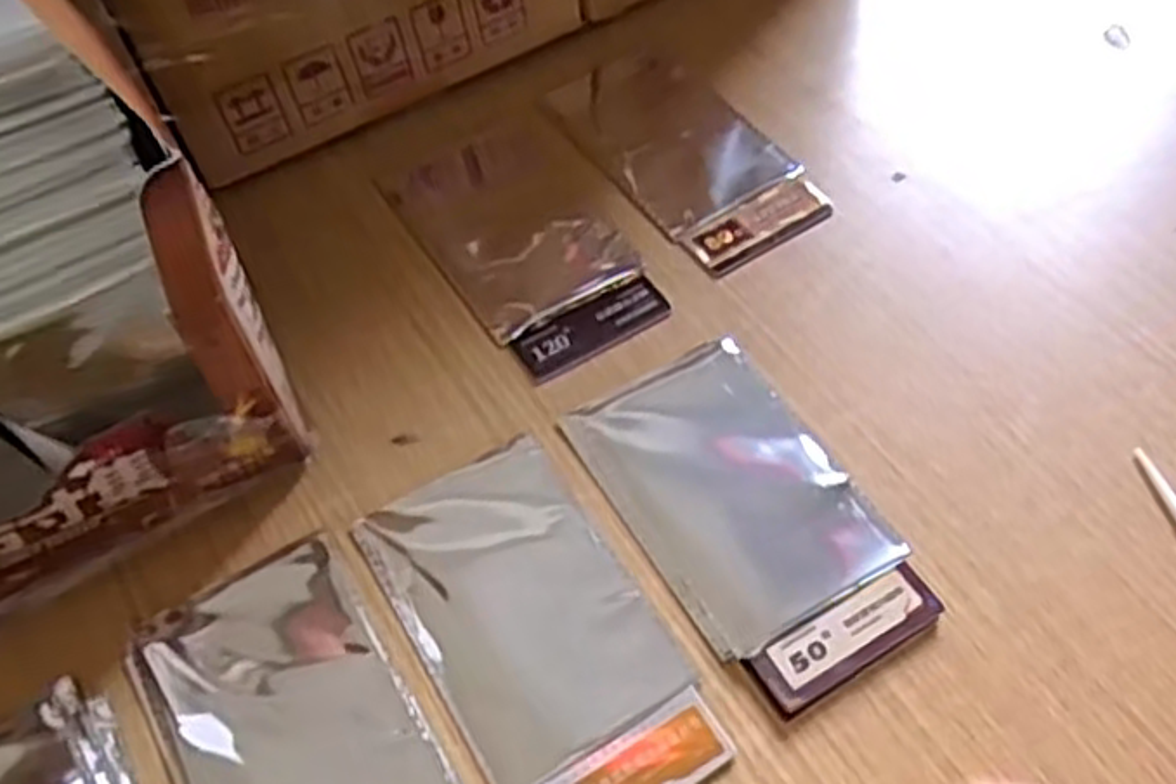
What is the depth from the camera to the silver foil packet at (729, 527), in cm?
39.0
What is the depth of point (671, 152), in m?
0.510
